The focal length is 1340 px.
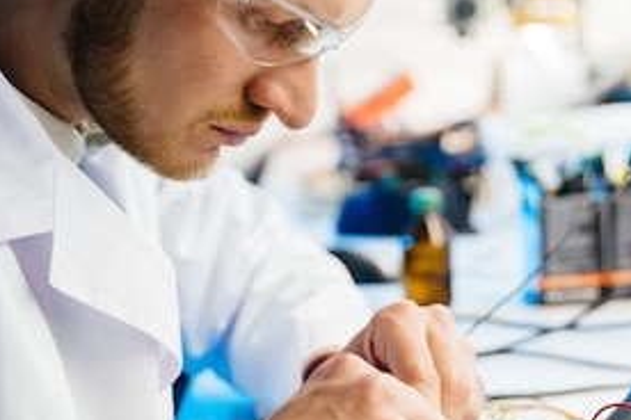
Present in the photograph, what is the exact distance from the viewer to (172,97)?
1.10m

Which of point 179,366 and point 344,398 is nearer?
point 344,398

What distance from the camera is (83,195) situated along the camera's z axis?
1.12m

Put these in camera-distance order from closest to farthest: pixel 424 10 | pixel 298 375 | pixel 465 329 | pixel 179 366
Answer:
pixel 179 366, pixel 298 375, pixel 465 329, pixel 424 10

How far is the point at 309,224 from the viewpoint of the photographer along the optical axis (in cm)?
274

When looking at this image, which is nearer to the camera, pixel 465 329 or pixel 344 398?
pixel 344 398

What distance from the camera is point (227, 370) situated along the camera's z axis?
1.59m

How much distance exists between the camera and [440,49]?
10.9ft

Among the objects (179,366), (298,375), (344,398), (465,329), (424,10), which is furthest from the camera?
(424,10)

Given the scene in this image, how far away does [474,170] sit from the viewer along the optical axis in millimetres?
2677

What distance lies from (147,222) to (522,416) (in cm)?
46

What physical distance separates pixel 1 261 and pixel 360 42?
2320mm

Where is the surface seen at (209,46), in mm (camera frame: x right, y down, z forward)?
(-85, -131, 1081)

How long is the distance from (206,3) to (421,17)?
7.62 feet

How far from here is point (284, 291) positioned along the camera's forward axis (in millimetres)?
1568

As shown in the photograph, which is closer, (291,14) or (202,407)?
(291,14)

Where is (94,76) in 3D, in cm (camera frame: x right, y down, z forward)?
(-18, -11, 111)

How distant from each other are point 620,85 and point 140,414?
2.29 metres

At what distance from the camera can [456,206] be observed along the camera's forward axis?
8.57ft

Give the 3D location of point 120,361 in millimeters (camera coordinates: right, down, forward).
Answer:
(-162, 126, 1127)

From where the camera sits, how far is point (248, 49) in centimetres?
109

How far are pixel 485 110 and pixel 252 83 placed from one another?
2208 millimetres

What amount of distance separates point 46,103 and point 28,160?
0.13 metres
